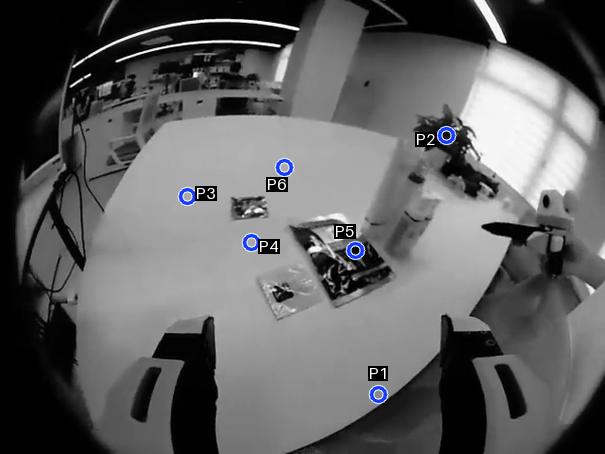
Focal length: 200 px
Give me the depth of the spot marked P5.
The depth is 0.313 m.
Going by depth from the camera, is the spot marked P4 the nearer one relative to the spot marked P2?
Yep
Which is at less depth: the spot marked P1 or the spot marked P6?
The spot marked P1.
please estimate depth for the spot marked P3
Roughly 0.312 m.
